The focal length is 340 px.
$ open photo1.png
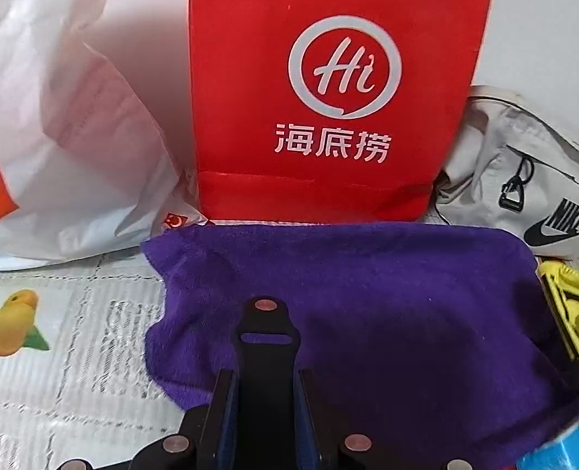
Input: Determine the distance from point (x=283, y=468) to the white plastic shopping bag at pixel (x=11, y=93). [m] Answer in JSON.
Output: {"result_m": 0.222}
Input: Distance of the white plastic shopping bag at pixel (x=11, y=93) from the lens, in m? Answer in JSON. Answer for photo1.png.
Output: {"result_m": 0.127}
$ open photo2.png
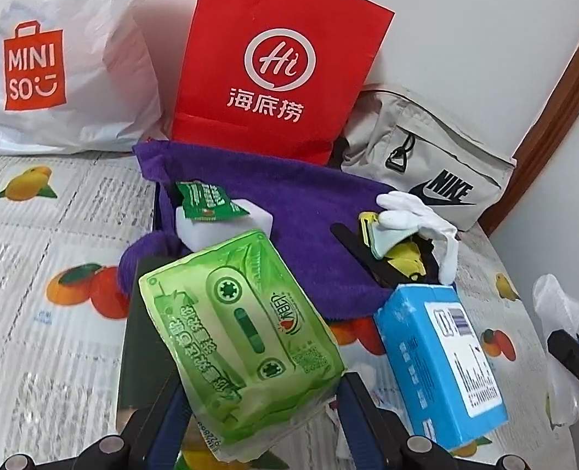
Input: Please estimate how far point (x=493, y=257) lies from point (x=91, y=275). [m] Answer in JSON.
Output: {"result_m": 0.677}
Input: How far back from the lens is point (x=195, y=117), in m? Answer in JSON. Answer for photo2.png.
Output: {"result_m": 0.422}
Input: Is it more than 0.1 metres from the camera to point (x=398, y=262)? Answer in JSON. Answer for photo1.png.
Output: {"result": true}
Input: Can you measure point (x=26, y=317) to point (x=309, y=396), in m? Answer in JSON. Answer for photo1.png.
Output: {"result_m": 0.247}
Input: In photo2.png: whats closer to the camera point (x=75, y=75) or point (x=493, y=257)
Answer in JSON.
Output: {"result": "point (x=75, y=75)"}
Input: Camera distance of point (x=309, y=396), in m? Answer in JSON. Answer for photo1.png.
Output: {"result_m": 0.090}
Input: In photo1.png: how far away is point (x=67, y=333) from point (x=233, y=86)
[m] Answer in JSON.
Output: {"result_m": 0.224}
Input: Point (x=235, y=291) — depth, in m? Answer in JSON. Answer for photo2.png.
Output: {"result_m": 0.116}
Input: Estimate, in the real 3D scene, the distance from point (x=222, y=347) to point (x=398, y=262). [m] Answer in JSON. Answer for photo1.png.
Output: {"result_m": 0.180}
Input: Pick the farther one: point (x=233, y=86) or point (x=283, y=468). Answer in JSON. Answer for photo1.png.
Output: {"result": "point (x=233, y=86)"}
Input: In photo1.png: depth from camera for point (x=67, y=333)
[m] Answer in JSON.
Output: {"result_m": 0.204}
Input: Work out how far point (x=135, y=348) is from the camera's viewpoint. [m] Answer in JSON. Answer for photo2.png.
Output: {"result_m": 0.168}
